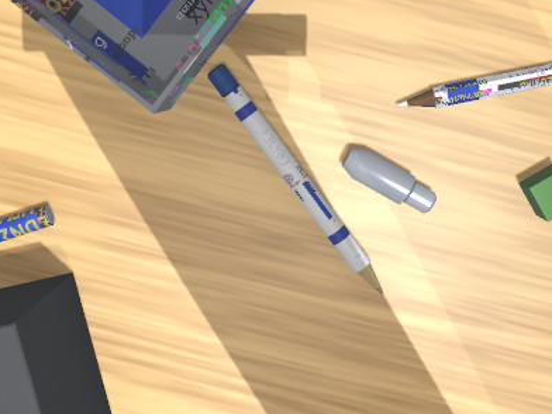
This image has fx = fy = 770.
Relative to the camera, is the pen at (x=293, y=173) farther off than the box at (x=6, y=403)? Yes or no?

Yes.

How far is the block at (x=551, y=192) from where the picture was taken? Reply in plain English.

The distance from the camera to the block at (x=551, y=192) is 35.4cm.

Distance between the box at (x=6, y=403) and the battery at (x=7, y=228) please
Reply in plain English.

Between the box at (x=6, y=403) and the battery at (x=7, y=228), the distance is 9.3cm.

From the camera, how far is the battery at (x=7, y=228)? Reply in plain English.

The estimated depth of the battery at (x=7, y=228) from the camera is 37.1cm.

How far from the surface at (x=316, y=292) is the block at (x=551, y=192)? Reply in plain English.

In the real scene, the block at (x=551, y=192) and the surface at (x=316, y=292) are separated by 12.1cm, point to point.

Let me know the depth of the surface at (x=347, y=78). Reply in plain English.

Relative to the camera, the surface at (x=347, y=78) sits at a depth of 36.5cm.

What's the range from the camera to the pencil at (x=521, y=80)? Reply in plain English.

The picture puts the pencil at (x=521, y=80) at a depth of 35.4cm.

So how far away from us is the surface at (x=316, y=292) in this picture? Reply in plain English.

From the viewpoint of this photo, the surface at (x=316, y=292) is 38.3cm away.

